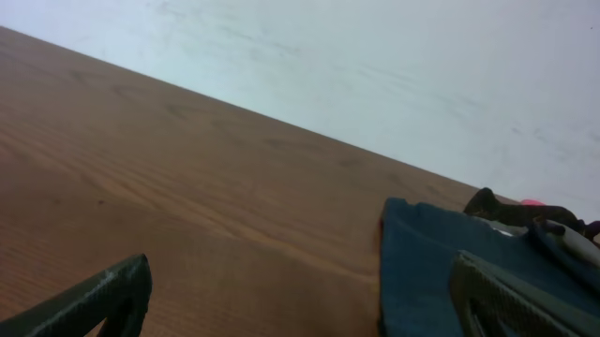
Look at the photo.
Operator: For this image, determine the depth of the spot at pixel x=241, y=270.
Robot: 0.294 m, roughly.
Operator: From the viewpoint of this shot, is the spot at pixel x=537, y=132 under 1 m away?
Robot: yes
